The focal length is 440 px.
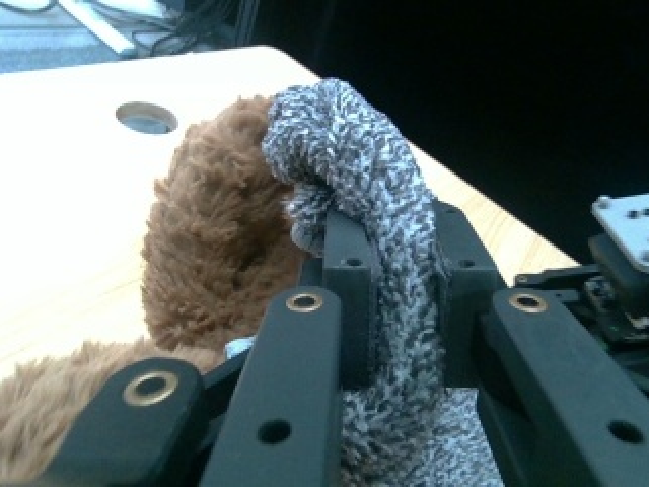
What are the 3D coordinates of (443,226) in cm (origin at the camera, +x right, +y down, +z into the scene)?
(2.7, -0.4, 9.7)

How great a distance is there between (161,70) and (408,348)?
1.485 feet

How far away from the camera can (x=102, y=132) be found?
360 mm

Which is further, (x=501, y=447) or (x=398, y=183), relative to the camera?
(x=398, y=183)

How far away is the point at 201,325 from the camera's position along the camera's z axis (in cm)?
16.7

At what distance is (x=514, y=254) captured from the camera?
1.422 ft

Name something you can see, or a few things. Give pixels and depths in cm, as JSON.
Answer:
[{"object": "grey knitted garment", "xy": [366, 183], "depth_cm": 9.7}]

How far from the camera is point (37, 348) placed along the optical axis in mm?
232

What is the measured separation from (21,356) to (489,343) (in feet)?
0.775

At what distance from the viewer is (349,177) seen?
99 mm

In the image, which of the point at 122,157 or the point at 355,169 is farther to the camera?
the point at 122,157

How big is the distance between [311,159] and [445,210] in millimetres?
35

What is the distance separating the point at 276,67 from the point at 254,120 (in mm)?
434

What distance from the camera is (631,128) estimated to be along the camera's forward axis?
1.897 ft

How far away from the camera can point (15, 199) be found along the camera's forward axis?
29.0 centimetres

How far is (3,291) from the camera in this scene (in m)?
0.247

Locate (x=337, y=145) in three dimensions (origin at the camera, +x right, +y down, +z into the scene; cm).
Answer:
(0.3, -2.3, 10.2)

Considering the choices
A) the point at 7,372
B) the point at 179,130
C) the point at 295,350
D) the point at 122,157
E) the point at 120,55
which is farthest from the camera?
the point at 120,55
